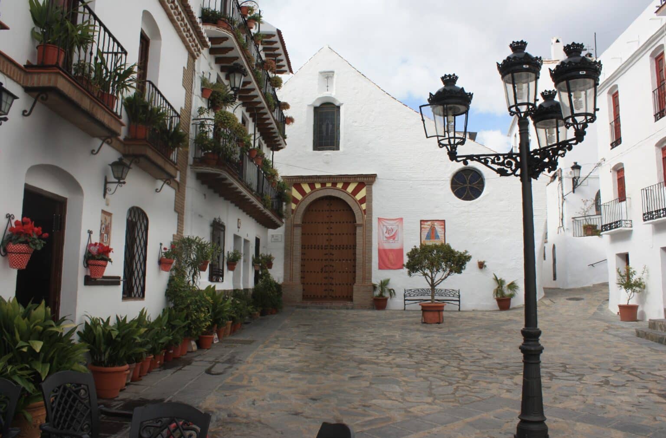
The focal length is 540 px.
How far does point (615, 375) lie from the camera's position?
26.4 ft

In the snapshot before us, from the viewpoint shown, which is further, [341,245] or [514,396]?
[341,245]

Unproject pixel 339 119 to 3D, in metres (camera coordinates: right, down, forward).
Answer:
(0.24, -3.76, 20.69)

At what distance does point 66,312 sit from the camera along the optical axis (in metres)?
6.44

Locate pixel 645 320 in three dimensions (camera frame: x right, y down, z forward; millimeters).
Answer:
(8250, 2681, 14359)

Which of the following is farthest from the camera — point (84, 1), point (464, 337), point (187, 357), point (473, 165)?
point (473, 165)

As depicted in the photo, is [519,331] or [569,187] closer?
[519,331]

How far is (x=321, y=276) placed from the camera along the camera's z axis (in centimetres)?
1986

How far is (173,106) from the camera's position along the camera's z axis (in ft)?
31.8

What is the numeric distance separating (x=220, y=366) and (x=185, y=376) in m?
0.85

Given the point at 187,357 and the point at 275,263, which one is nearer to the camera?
the point at 187,357

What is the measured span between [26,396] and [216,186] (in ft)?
24.8

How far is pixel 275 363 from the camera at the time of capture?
862 centimetres

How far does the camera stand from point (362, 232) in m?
19.6

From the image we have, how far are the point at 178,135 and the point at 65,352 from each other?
14.0ft

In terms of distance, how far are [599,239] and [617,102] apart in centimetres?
856

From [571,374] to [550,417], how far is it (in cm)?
258

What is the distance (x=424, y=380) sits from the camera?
761 cm

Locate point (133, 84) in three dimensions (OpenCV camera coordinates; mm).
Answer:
(-2970, -2007, 8117)

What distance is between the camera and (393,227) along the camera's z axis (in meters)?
19.5

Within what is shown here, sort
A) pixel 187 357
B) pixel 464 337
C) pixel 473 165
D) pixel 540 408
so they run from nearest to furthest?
pixel 540 408
pixel 187 357
pixel 464 337
pixel 473 165

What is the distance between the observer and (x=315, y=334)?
39.9ft

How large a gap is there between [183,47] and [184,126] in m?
1.48
